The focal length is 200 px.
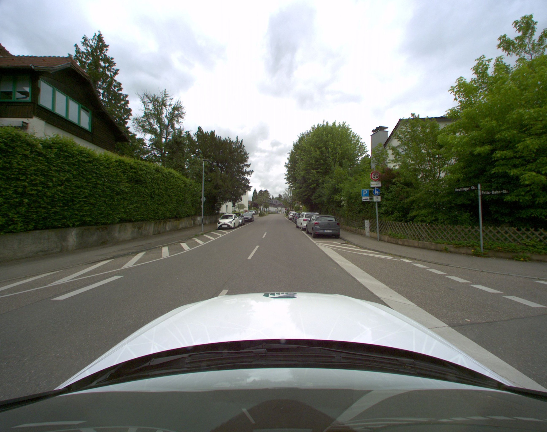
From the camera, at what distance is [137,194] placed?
12044mm

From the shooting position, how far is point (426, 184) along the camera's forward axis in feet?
30.8

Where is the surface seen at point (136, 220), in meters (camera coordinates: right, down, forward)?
(-8.57, 0.32, 12.46)

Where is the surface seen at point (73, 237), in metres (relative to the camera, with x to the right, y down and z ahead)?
(-8.98, 0.98, 9.03)

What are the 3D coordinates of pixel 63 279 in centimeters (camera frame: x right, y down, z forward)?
(-564, 169, 540)

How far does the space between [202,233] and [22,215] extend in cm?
930

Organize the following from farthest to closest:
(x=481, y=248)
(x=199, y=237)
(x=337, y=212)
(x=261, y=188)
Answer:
1. (x=261, y=188)
2. (x=337, y=212)
3. (x=199, y=237)
4. (x=481, y=248)

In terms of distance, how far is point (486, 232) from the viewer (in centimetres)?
861

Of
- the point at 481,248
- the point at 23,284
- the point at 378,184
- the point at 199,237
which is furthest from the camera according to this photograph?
the point at 199,237

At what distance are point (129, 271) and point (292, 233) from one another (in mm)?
10920

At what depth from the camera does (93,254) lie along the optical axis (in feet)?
28.0

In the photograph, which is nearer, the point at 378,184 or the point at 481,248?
the point at 481,248

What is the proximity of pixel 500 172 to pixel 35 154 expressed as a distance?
17.3 meters

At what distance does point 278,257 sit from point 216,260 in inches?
87.4

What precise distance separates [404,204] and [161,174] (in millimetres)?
15486

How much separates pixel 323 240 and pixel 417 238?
4.74m

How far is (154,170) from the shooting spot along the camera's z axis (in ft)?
44.7

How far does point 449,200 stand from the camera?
1009cm

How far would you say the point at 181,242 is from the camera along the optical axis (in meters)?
12.3

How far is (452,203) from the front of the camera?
967 cm

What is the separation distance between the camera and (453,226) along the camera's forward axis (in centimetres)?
960

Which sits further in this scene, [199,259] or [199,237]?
[199,237]

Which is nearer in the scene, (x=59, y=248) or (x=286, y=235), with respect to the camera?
(x=59, y=248)
